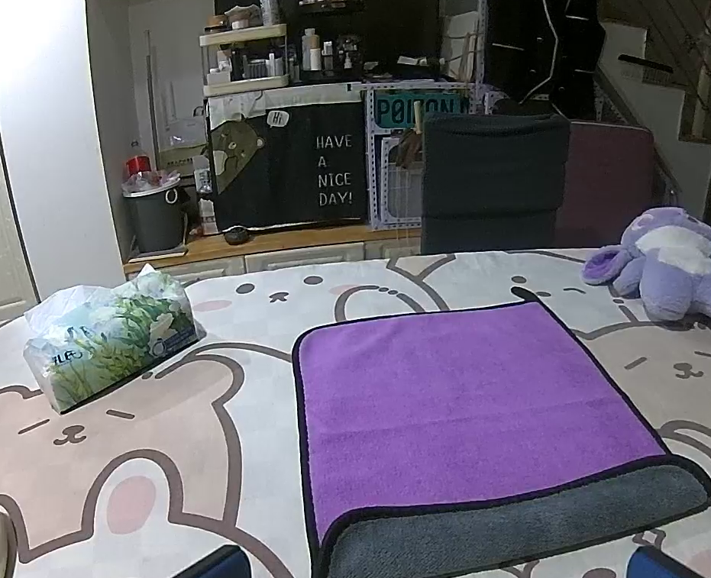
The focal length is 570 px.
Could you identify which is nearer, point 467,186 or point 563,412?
point 563,412

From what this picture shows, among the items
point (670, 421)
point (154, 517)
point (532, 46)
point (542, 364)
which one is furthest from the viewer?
point (532, 46)

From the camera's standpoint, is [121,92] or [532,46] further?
[121,92]

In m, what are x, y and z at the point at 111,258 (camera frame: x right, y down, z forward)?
(-1.011, -0.167, 2.230)

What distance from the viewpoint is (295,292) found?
0.713m

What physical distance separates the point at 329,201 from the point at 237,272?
1.526 ft

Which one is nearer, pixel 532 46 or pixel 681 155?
pixel 532 46

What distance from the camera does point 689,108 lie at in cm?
219.2

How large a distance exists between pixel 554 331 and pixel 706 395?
0.584ft

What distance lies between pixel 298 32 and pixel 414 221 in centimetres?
92.6

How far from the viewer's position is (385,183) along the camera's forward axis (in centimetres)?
226.3

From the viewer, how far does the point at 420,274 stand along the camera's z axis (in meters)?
0.741

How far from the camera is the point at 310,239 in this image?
2320 millimetres

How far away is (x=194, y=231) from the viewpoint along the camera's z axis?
2.429m

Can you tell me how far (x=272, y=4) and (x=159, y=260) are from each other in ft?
3.655

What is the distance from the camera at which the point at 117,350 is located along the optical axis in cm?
54.2

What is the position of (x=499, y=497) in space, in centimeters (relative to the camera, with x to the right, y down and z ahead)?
(9.8, 14.1, 36.2)

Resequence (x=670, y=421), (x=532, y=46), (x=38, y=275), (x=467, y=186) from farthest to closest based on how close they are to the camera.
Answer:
(x=38, y=275), (x=532, y=46), (x=467, y=186), (x=670, y=421)

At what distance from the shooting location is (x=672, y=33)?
6.659ft

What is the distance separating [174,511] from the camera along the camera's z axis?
0.398m

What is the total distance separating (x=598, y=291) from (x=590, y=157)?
1.516 metres

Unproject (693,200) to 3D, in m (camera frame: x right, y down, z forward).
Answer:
(1.570, -0.501, 2.368)

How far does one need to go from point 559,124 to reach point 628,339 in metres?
0.945
